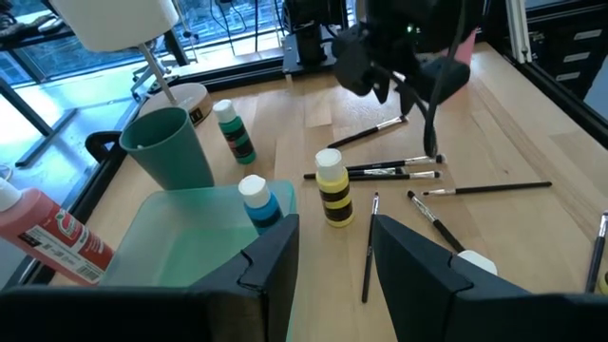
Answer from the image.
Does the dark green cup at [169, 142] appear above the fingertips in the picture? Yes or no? yes
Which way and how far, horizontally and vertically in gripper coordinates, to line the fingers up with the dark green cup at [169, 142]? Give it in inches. left by 6.6 inches; down by 1.2 inches
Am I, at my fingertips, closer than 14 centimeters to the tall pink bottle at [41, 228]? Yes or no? no
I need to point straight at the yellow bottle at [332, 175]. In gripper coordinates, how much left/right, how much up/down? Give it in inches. right by 0.6 inches; down by 2.0 inches
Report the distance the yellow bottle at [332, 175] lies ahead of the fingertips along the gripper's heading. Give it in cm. about 19.4 centimeters
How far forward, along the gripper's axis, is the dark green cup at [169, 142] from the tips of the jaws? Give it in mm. about 244 millimeters
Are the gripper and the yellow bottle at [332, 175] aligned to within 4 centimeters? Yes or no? no
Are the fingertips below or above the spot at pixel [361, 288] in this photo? above
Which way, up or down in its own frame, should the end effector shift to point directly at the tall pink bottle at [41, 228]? down
